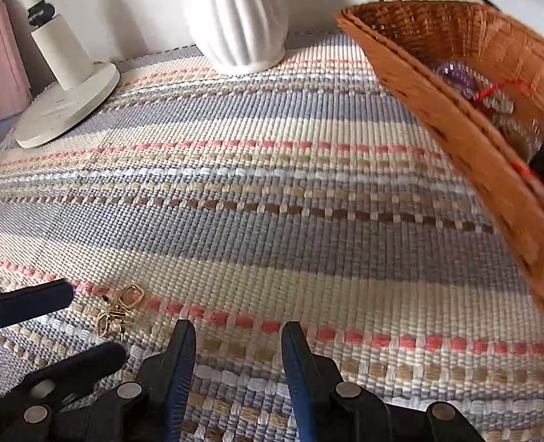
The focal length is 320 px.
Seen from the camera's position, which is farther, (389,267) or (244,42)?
(244,42)

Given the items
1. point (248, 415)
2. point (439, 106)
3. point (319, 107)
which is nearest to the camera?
point (248, 415)

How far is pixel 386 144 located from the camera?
204mm

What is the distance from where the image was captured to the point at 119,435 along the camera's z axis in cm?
5.2

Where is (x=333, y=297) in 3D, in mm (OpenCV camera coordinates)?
(30, 36, 149)

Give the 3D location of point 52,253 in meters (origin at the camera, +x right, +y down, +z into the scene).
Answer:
(-0.159, 0.021, 0.194)

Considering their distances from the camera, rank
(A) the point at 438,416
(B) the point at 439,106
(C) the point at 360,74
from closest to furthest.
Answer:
1. (A) the point at 438,416
2. (B) the point at 439,106
3. (C) the point at 360,74

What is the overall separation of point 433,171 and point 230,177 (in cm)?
13.1

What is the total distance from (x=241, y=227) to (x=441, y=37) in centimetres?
25.2

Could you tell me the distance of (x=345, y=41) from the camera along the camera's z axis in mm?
300

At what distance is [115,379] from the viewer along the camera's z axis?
135 millimetres

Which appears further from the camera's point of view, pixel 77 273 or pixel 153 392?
pixel 77 273

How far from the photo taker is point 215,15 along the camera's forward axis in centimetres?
22.8

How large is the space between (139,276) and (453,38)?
329 mm

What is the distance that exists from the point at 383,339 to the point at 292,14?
34.3cm

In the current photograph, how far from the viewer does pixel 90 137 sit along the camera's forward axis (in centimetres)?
27.4

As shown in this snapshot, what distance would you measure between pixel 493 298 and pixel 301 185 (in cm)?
12.7

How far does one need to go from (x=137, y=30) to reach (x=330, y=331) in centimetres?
43.2

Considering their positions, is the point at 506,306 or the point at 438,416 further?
the point at 506,306

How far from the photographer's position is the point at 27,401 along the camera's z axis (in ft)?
0.254

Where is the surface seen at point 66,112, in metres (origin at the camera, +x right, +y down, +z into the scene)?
(-0.226, -0.128, 0.294)

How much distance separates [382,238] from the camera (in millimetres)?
163

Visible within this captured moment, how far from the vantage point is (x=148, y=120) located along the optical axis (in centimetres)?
26.9
